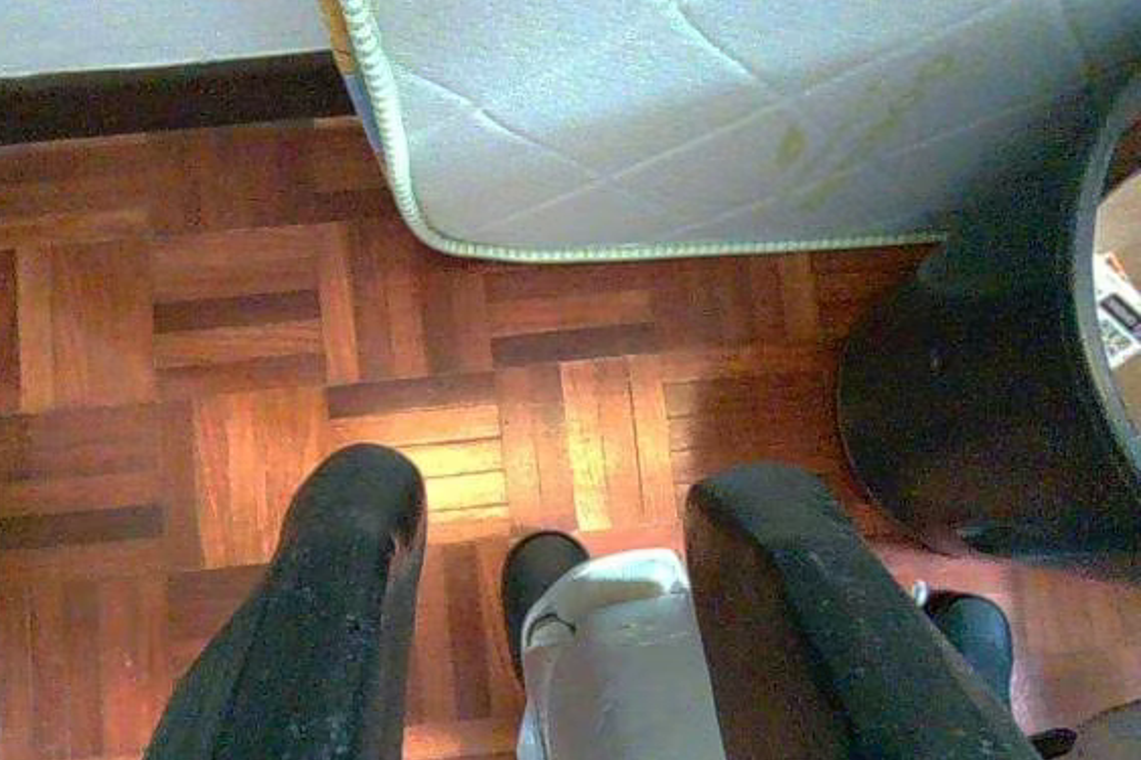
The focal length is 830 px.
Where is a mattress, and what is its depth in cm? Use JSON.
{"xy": [562, 112], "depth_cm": 38.1}
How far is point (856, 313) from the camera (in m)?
0.622
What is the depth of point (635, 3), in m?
0.313
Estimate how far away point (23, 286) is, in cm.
62.3
